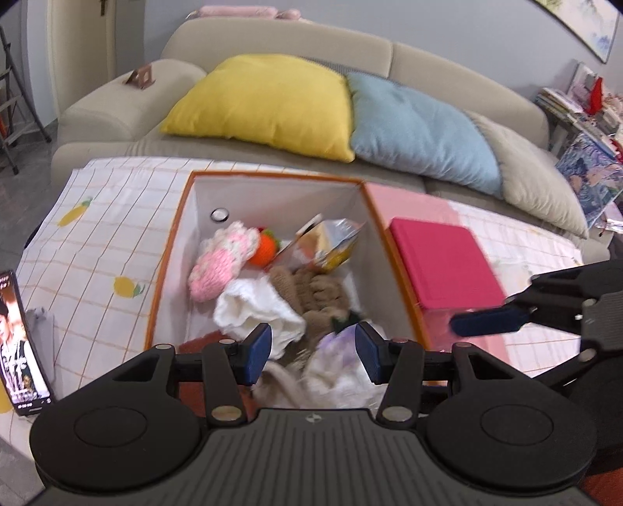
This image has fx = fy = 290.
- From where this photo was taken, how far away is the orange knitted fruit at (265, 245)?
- It's 14in away.
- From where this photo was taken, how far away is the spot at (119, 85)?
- It's 24in away.
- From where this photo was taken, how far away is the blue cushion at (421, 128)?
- It's 23in away.
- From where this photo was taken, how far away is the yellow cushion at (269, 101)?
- It's 21in away.
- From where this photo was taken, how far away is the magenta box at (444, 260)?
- It's 11in away.
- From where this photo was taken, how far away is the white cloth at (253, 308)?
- It's 9in away.
